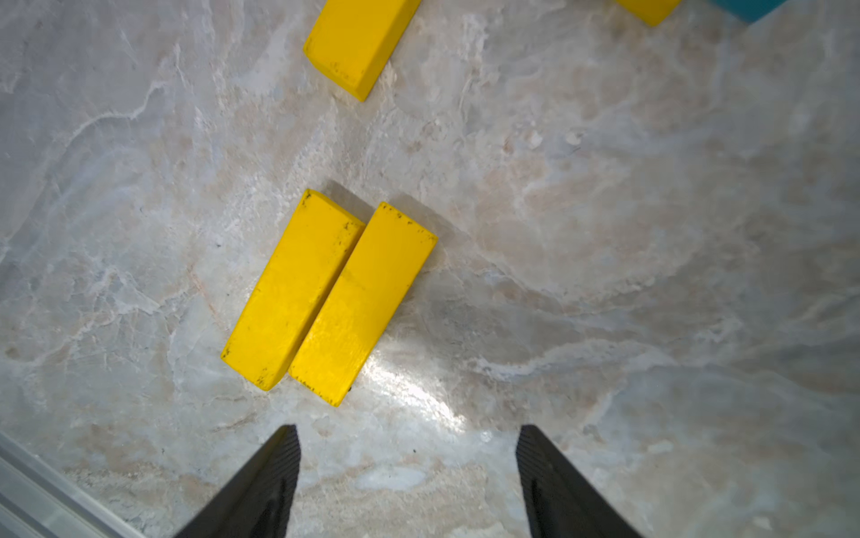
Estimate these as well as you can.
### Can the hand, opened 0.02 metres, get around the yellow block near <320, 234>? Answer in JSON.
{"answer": false}

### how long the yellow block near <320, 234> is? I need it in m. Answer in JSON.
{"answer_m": 0.090}

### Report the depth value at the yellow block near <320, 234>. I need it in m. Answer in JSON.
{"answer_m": 0.136}

